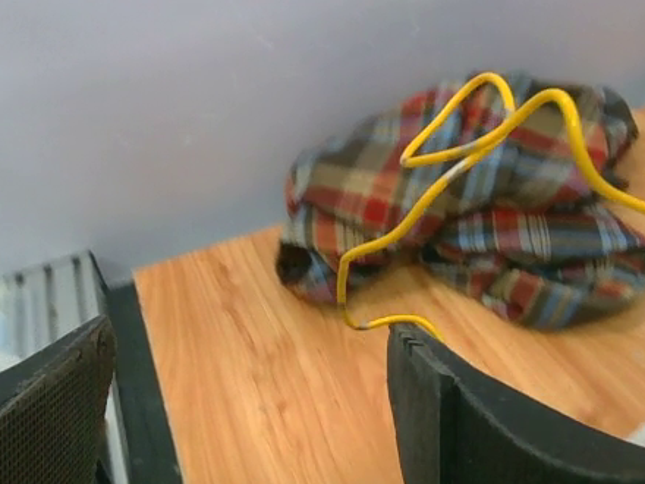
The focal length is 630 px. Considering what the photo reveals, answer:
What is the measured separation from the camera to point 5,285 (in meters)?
0.626

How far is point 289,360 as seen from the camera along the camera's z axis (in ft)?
1.729

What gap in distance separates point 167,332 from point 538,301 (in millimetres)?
317

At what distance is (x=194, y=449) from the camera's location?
1.538 feet

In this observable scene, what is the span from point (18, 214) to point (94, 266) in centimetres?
9.4

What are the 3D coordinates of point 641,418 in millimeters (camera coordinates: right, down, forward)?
(226, 126, 462)

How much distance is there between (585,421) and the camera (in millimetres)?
463

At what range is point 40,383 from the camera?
97mm

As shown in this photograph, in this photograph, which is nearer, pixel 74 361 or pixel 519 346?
pixel 74 361

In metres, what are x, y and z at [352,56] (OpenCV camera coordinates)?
(0.029, -0.185, 0.634)

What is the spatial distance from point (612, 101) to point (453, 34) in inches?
7.07

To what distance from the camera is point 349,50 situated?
2.064 feet

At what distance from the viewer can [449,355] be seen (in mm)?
118

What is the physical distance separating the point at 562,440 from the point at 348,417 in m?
0.416

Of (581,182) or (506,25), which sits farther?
(506,25)

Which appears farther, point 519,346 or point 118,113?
point 118,113

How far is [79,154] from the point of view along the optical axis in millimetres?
587
